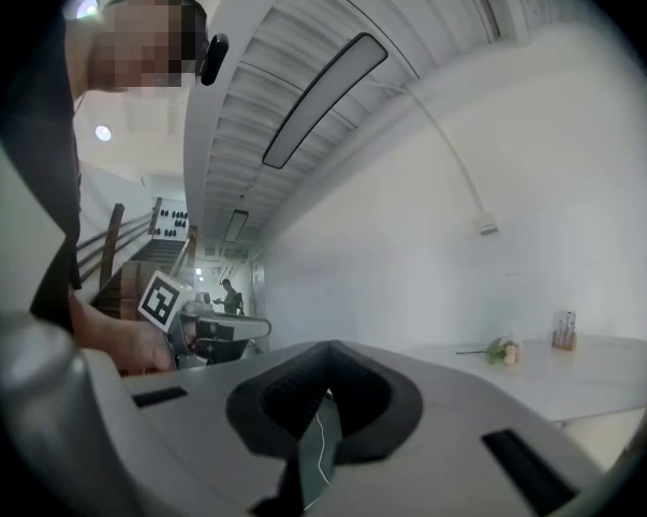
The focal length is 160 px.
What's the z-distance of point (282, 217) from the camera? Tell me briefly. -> The camera is 7.8 feet from point (282, 217).
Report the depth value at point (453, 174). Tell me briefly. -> It's about 2.3 feet away.
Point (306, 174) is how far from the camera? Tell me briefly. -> 6.2 feet from the camera.
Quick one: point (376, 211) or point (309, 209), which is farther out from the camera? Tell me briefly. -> Point (309, 209) is further away.
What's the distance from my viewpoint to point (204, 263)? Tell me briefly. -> It's about 12.7 feet away.
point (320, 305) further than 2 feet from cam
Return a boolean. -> True
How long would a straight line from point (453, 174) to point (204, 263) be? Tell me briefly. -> They're about 16.8 feet apart.
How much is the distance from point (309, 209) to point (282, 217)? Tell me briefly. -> Estimated: 2.5 feet.
